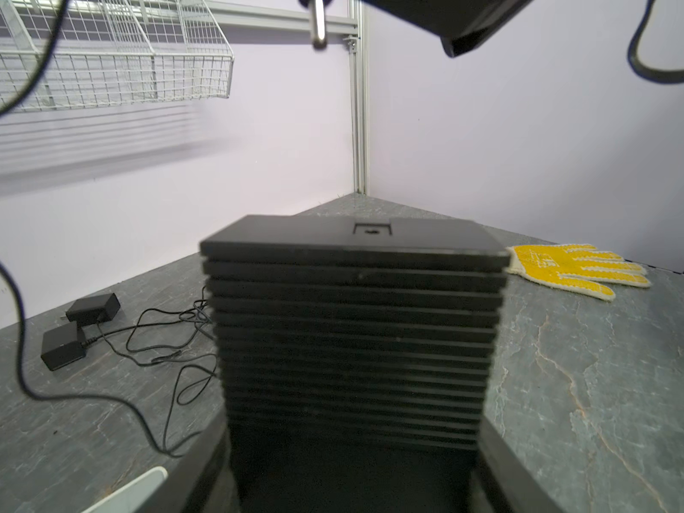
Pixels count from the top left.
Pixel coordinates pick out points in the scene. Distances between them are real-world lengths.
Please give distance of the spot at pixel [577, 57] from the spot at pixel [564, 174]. That's roughly 18.6 centimetres.
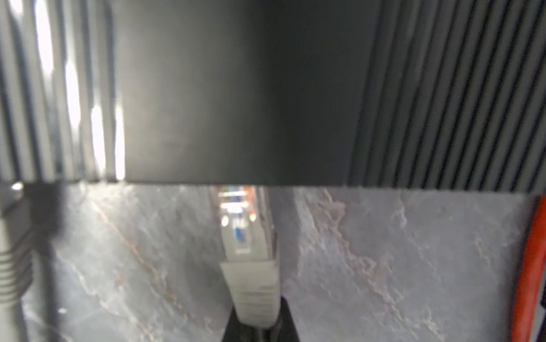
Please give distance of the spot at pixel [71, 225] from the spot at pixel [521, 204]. That's roughly 13.5 centimetres.
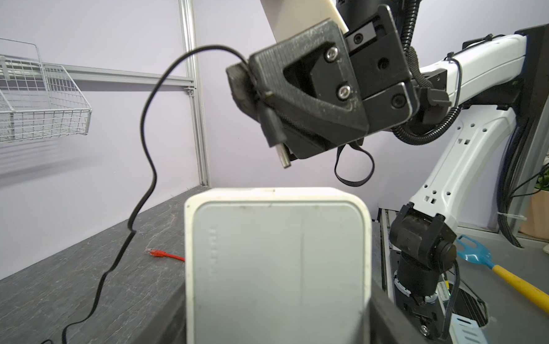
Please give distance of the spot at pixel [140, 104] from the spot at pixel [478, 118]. That's roughly 84.3 centimetres.
